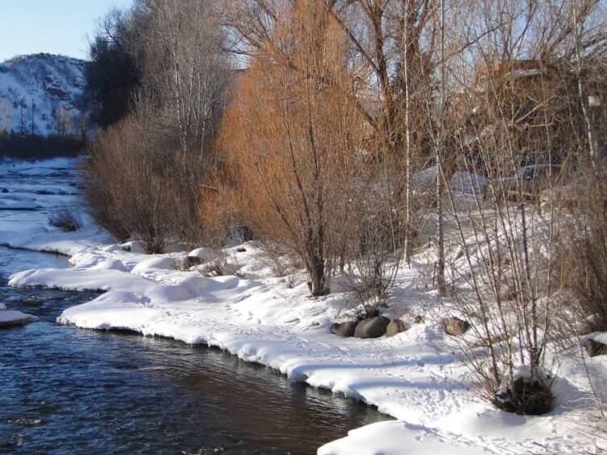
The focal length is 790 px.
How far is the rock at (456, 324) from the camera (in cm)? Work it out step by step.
Edges: (442, 326), (470, 326)
Actual span ≈ 40.7 cm
Span in the image = 470 - 442 = 28 px
Depth = focal length · actual span / span in the image = 790 · 40.7 / 28 = 1148.3 cm
